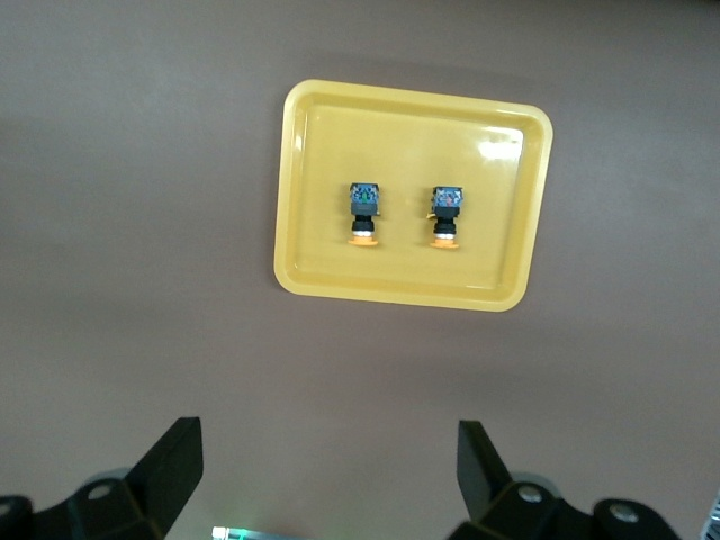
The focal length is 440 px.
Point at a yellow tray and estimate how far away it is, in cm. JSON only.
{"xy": [406, 141], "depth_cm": 56.0}
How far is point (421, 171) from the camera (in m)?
0.569
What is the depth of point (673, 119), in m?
0.566
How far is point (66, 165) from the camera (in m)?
0.548
